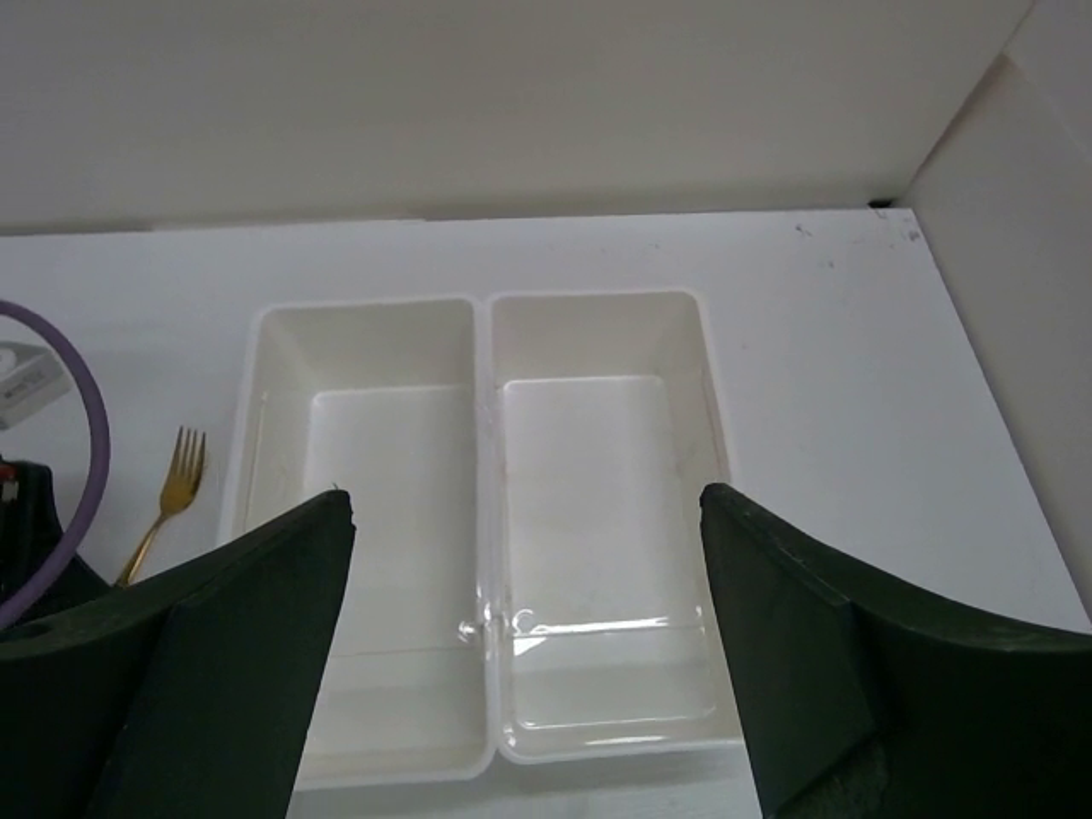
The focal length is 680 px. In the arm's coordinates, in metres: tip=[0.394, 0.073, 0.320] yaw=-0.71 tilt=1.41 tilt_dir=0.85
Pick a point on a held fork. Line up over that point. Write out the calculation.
Held fork: at (173, 487)
Spot straight below the gripper: (528, 695)
Offset right in the picture ≈ -0.241 m
Offset up in the picture ≈ 0.130 m
Picture right, in the arm's axes = (cos(yaw), sin(yaw)) = (cos(-0.71), sin(-0.71)) = (0.758, -0.652)
Picture up, in the arm's axes = (-sin(yaw), cos(yaw)) = (0.652, 0.758)
Move = offset right * picture right + offset up * picture up = -0.241 * (0.758, -0.652) + 0.130 * (0.652, 0.758) = (-0.098, 0.256) m
Goal = tip + move = (0.394, 0.073) + (-0.098, 0.256) = (0.296, 0.329) m
Distance to move = sqrt((-0.098)^2 + 0.256^2) = 0.274 m
Lined up before moving (within 0.02 m)? 0.274 >= 0.02, so no
